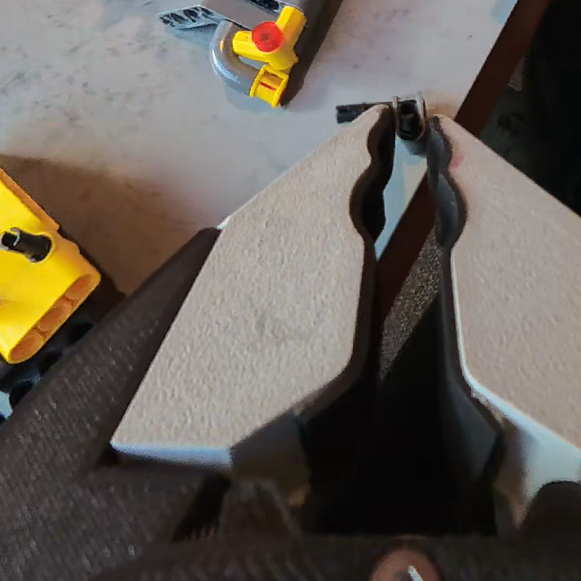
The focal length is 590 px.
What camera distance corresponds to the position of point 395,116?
0.462 feet

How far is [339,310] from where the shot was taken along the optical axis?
0.084 meters

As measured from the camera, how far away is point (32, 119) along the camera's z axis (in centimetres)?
19.5

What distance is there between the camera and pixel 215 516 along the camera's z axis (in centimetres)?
6.9

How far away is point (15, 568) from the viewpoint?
0.220 ft
